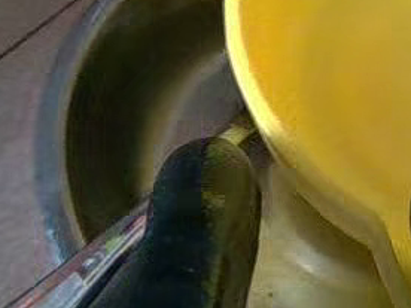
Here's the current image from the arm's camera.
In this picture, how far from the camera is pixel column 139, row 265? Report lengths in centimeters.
~7.0cm.
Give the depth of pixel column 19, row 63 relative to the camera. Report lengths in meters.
~0.210m.
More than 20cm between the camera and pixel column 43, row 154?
No.
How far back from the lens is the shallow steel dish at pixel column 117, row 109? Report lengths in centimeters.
~16.1cm.
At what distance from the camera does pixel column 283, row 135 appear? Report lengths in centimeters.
~11.9cm.
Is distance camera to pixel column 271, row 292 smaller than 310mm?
Yes.
